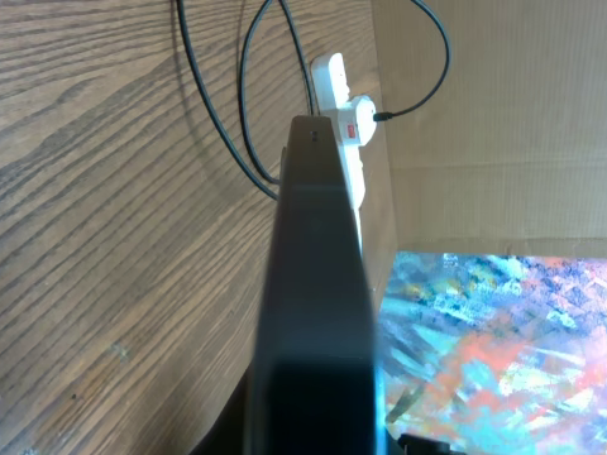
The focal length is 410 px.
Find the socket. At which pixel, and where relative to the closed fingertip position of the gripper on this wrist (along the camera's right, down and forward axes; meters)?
(344,120), offset (0.054, -0.162, 0.401)

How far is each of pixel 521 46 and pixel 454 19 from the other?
0.397 ft

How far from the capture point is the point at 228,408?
65 millimetres

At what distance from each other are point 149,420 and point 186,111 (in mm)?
200

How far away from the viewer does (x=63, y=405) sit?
0.192m

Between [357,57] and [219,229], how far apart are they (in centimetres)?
47.4

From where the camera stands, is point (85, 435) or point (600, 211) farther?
point (600, 211)

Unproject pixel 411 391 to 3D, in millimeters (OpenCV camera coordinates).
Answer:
(322, 492, 1245)

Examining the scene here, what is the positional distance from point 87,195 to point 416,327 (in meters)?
1.055

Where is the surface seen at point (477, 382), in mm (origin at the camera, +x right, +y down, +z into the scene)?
(475, 425, 1144)

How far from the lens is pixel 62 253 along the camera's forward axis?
0.630 ft

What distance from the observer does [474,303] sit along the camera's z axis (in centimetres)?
103.2

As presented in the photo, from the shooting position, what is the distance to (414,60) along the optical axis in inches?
30.87

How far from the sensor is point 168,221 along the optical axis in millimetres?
262

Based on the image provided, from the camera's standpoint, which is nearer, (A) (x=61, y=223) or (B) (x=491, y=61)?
(A) (x=61, y=223)

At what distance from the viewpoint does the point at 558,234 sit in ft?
2.800

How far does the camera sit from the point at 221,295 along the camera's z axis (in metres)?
0.317

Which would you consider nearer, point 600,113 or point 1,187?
point 1,187
